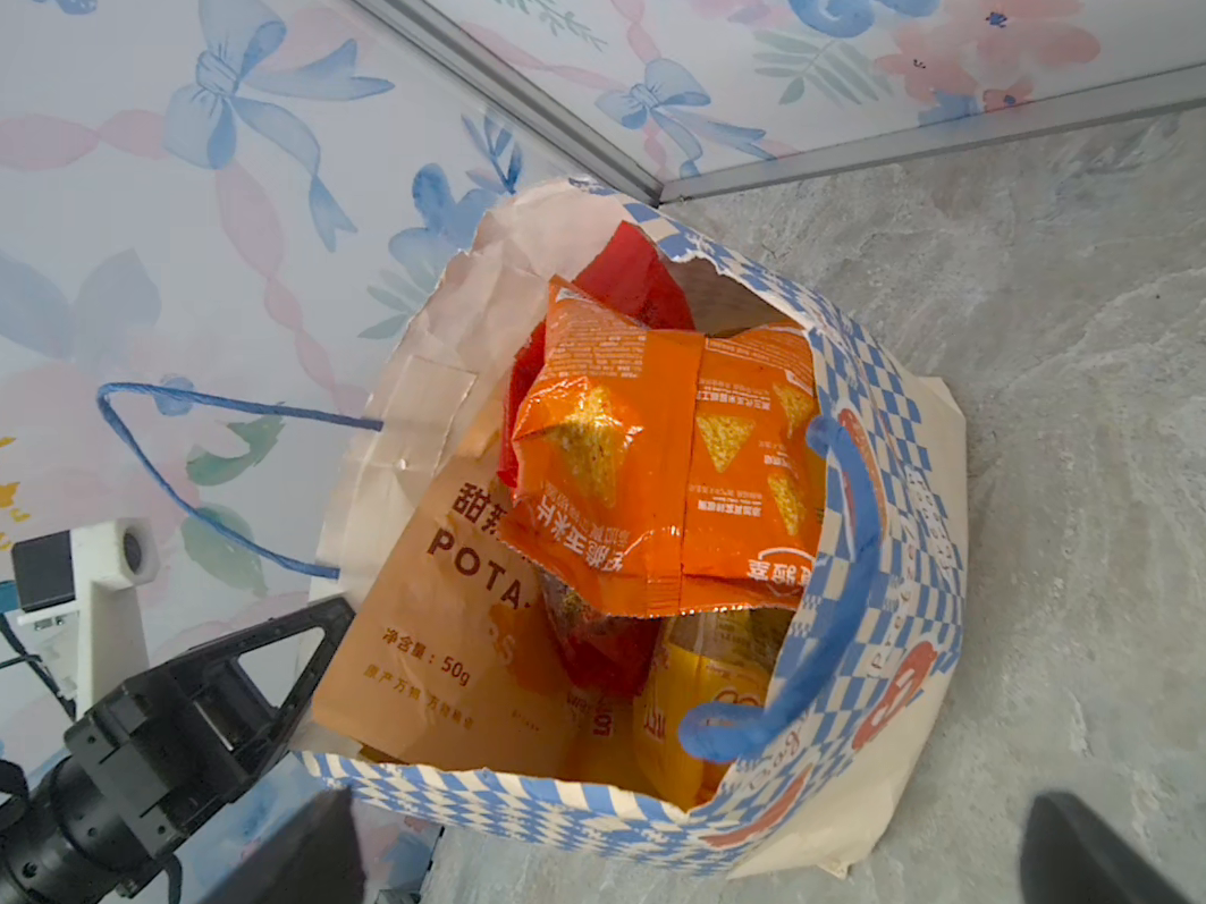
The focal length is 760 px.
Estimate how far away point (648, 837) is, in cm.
25.9
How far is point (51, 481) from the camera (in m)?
0.56
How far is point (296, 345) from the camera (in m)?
0.67
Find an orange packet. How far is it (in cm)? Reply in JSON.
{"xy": [755, 505], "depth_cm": 27.1}
